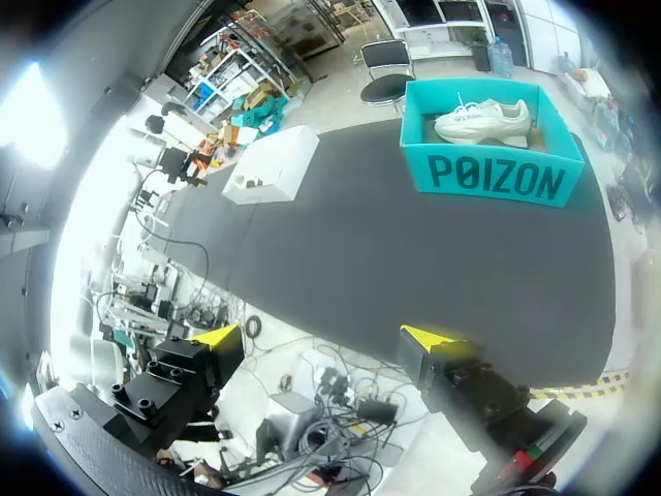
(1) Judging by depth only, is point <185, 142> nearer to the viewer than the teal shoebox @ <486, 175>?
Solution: no
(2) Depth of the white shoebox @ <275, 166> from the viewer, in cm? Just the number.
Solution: 74.4
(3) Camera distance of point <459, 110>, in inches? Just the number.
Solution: 15.6
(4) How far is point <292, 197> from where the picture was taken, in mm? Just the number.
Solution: 723
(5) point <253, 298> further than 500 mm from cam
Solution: yes
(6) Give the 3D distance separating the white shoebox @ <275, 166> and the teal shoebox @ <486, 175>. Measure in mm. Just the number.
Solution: 673
